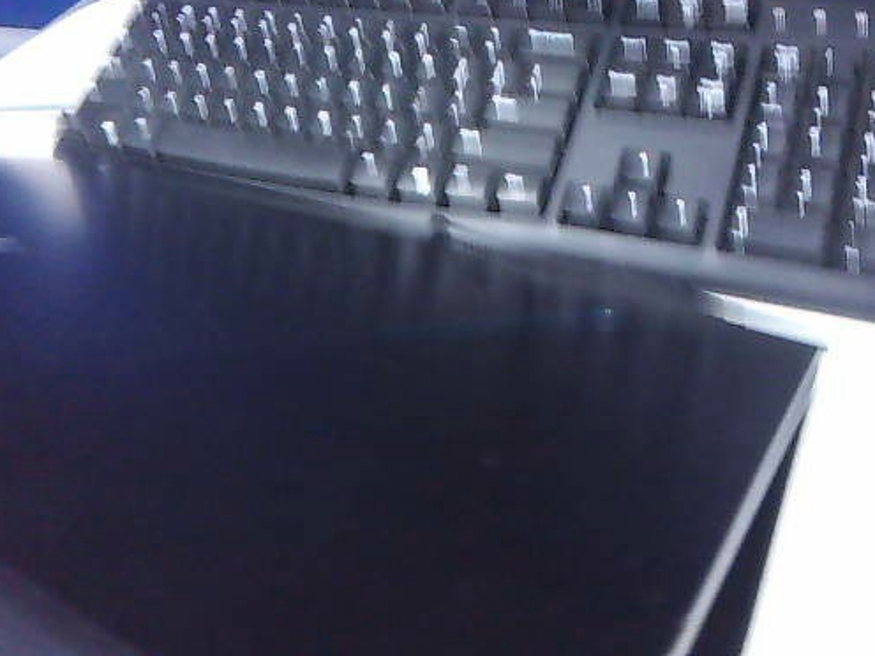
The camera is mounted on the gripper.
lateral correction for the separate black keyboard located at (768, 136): right
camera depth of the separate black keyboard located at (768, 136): 12.3 inches
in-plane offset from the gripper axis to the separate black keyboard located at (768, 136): right: 4.5 inches, then down: 2.0 inches
